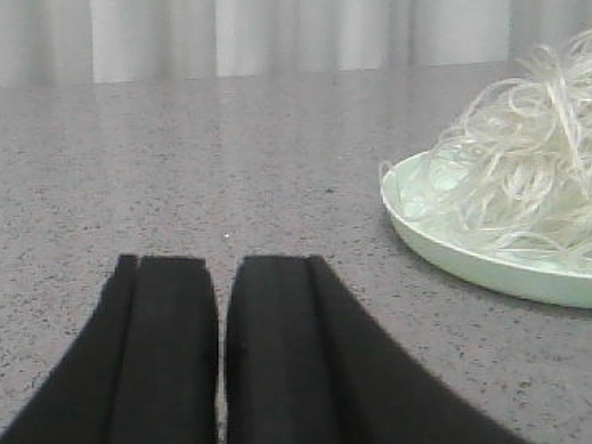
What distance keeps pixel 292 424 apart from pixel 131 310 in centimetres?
2.7

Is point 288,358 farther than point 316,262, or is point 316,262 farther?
point 316,262

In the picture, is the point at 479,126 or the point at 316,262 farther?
the point at 479,126

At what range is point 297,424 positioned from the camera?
0.085m

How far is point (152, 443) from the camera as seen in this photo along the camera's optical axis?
78 mm

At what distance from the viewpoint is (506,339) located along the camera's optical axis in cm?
33.0

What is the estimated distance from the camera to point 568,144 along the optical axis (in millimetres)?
372

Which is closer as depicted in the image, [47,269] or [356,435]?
[356,435]

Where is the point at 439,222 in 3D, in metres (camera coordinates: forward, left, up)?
(0.392, -0.069, 0.000)

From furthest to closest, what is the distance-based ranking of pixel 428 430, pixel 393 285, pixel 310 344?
pixel 393 285 > pixel 310 344 > pixel 428 430

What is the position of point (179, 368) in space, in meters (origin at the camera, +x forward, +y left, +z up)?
(0.090, 0.013, -0.016)

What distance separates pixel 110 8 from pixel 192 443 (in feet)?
2.402

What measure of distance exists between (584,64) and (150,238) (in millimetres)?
237

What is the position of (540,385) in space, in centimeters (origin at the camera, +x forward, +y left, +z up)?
(30.2, -8.7, -5.8)

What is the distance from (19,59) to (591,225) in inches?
23.53

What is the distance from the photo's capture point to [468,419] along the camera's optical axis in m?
0.078

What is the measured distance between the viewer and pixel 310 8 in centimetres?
79.5

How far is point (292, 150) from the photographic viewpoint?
56.1 cm

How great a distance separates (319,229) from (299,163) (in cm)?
11.4

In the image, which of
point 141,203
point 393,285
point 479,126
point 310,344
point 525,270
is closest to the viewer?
point 310,344

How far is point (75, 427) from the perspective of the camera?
7.6 cm

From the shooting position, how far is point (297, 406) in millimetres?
87

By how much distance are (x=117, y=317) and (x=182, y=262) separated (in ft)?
0.060
